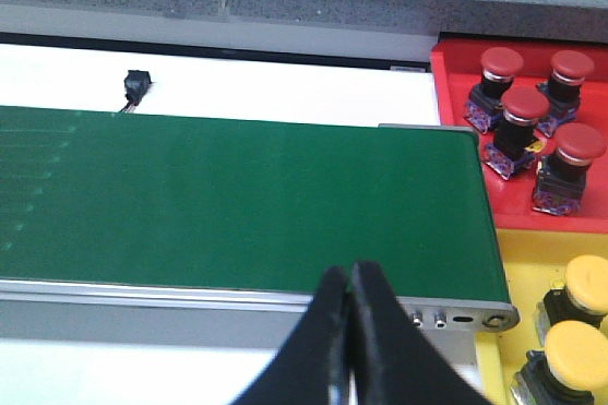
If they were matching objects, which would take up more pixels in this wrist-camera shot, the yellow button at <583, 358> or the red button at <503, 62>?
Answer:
The yellow button
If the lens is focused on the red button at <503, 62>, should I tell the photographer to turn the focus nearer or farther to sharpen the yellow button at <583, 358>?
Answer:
Nearer
